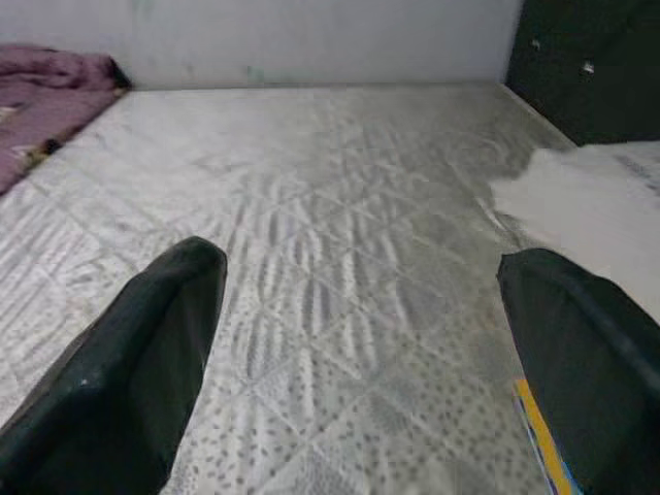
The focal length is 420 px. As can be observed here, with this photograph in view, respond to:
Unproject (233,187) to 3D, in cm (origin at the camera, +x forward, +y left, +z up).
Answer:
(87.6, 20.7, 11.5)

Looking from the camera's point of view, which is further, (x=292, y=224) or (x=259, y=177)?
(x=259, y=177)

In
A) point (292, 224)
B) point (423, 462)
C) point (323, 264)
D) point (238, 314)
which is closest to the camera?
point (423, 462)

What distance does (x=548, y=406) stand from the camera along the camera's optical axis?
84mm

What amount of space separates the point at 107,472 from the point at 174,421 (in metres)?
0.017

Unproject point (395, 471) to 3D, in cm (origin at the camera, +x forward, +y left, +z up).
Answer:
(43.2, -6.5, -23.7)

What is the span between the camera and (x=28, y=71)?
4.166ft

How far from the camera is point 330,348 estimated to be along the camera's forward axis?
0.554 m

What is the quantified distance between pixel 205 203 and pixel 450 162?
0.548m

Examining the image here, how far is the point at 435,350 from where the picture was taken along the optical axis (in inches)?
21.78

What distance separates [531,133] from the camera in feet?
3.533

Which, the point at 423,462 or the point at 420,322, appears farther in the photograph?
the point at 420,322

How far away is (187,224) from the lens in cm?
77.4

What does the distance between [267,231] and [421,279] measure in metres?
0.284

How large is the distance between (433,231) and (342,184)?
0.231 meters

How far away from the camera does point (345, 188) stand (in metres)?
0.873

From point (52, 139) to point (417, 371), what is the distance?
1028mm

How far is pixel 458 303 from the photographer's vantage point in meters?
0.619

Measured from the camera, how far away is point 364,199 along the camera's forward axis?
2.758ft

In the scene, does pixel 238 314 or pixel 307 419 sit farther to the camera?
pixel 238 314

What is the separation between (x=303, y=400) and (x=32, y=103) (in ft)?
4.006

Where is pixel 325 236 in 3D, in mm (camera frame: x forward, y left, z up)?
(742, 13, 10)

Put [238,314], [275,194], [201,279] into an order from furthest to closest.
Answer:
[275,194] > [238,314] > [201,279]
